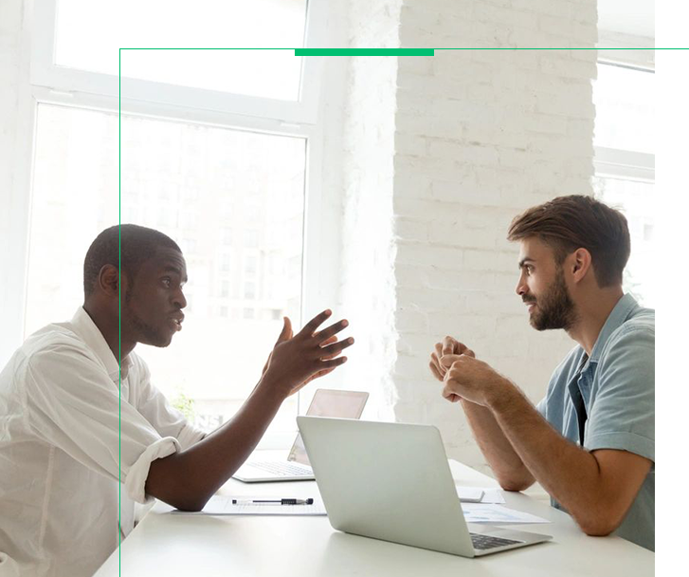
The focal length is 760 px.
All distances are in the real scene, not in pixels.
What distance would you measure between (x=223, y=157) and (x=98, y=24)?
2.12 feet

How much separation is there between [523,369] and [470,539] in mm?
807

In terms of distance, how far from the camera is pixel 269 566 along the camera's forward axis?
1.01 meters

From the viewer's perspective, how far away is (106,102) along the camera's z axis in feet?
8.64

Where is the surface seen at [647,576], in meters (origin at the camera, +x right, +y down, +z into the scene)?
(0.40, 0.38, 1.00)

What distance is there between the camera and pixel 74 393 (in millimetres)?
1369

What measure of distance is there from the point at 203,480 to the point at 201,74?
5.50 ft

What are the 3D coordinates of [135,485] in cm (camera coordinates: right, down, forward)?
(-35, 33, 128)

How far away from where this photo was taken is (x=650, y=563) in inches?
41.8

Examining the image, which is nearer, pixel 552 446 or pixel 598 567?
pixel 598 567

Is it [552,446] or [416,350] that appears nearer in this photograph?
[552,446]

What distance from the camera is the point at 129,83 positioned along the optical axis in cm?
233

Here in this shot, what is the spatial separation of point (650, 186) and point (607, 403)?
0.37 metres

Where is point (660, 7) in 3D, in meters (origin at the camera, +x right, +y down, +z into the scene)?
(0.40, -0.36, 0.96)

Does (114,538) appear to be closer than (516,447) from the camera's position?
No

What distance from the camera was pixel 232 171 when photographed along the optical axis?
254 cm

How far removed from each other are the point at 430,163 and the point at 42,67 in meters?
1.37

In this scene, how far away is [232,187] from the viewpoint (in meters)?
2.50

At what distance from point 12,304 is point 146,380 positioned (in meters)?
0.93

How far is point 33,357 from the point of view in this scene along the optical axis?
4.68ft

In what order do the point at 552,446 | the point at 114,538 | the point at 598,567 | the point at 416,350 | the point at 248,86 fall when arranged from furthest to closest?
the point at 248,86, the point at 416,350, the point at 114,538, the point at 552,446, the point at 598,567

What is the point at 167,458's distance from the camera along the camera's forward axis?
130 centimetres

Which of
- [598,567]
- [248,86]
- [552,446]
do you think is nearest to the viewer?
[598,567]
